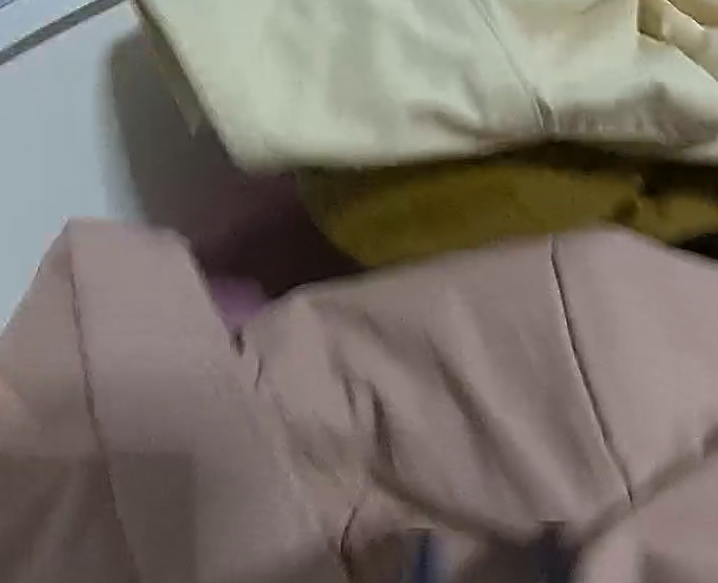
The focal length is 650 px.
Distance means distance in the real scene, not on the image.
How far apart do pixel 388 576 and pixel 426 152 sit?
0.120 meters

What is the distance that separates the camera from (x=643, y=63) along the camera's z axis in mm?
176

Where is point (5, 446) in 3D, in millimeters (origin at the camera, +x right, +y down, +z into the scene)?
(-133, 51, 210)

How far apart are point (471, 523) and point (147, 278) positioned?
0.126 meters

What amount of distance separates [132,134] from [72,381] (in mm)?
99

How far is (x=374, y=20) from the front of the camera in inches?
6.78

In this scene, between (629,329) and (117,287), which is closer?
(629,329)

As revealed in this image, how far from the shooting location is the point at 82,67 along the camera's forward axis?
0.221 meters

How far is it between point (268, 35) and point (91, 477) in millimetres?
152

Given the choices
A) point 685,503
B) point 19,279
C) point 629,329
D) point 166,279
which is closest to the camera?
point 685,503

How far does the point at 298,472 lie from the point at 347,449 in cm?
1.7

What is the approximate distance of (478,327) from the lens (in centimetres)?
17.9

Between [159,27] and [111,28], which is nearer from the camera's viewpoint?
[159,27]

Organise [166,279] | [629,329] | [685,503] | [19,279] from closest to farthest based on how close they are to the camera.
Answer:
[685,503]
[629,329]
[166,279]
[19,279]

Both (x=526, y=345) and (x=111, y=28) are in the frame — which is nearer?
(x=526, y=345)

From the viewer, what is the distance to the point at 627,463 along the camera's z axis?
6.26 inches

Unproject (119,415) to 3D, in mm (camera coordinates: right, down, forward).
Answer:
(-80, 38, 201)

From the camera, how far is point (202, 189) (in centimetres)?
27.2

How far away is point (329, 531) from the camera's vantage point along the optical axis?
0.602 feet

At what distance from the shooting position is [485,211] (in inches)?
7.93

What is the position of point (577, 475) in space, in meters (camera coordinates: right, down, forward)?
(0.058, 0.049, 0.162)

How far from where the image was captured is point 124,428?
200mm

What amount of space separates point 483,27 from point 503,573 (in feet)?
0.497
